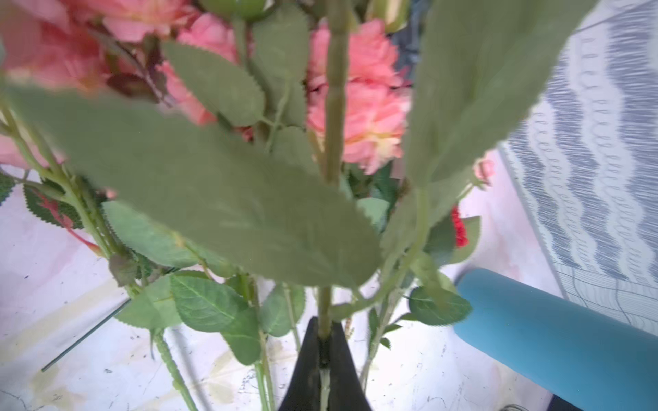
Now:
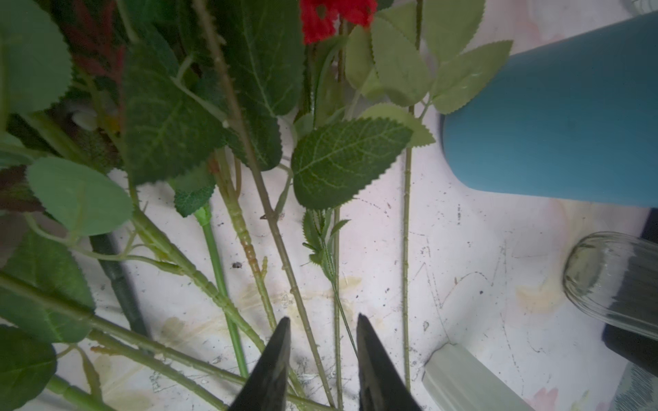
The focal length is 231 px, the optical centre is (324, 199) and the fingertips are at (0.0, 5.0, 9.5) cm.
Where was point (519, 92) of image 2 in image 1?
[504, 301]
